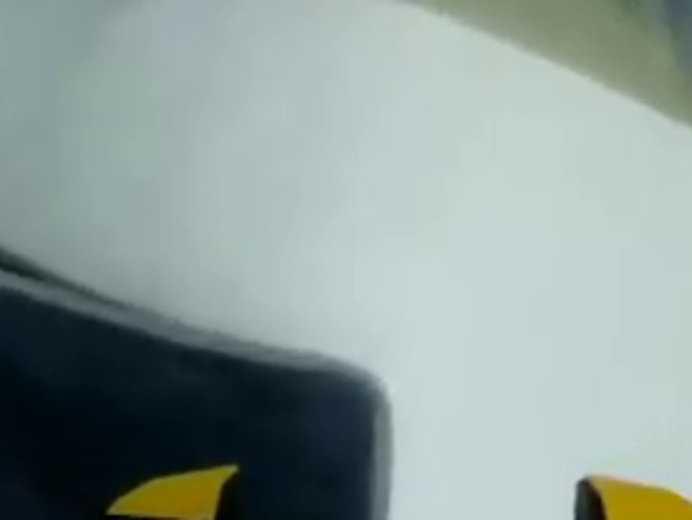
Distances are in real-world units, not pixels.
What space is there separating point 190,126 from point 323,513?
21.6 cm

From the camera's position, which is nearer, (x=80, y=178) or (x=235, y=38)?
(x=80, y=178)

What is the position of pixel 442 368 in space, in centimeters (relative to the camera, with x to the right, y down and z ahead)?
(4.9, 5.6, 26.4)

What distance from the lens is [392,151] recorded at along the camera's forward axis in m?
0.301

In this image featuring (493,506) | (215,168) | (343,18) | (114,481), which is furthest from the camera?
(343,18)

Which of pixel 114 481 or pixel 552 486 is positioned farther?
pixel 552 486

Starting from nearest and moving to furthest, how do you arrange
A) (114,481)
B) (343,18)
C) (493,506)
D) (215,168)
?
(114,481) → (493,506) → (215,168) → (343,18)

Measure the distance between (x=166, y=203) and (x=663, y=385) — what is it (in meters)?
0.316

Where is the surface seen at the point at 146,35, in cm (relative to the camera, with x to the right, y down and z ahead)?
(-13.3, -14.3, 30.1)

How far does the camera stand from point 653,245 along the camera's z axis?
31.3 centimetres

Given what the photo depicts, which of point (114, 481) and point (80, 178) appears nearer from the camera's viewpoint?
point (114, 481)

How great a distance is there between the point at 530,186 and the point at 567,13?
1503 mm

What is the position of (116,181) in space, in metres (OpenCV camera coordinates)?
(-0.127, -0.042, 0.268)

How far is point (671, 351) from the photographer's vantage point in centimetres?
29.0

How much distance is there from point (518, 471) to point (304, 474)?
114mm

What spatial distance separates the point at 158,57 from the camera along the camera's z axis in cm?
29.6

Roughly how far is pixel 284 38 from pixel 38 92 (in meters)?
0.164

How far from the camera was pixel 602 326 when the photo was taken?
28.7 cm

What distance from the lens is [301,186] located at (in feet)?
0.931

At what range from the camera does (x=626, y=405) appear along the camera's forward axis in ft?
0.894

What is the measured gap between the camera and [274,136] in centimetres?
29.1

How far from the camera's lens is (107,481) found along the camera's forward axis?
0.207 metres

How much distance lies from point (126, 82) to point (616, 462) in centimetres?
37.1
